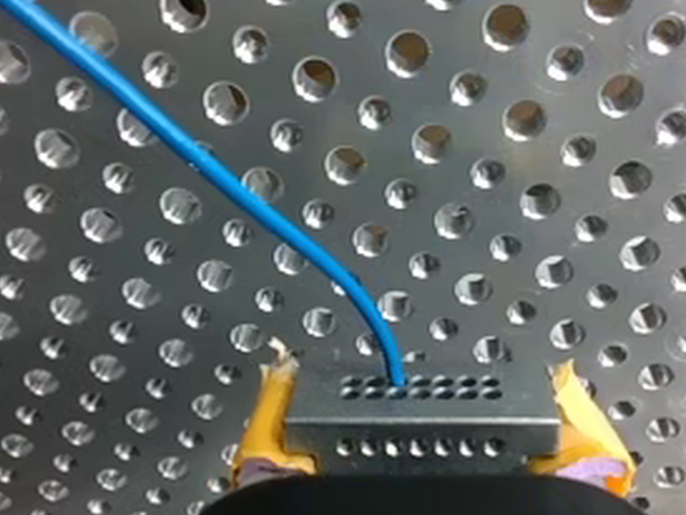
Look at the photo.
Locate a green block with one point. green block not visible
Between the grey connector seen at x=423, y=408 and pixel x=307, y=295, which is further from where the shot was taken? pixel x=307, y=295
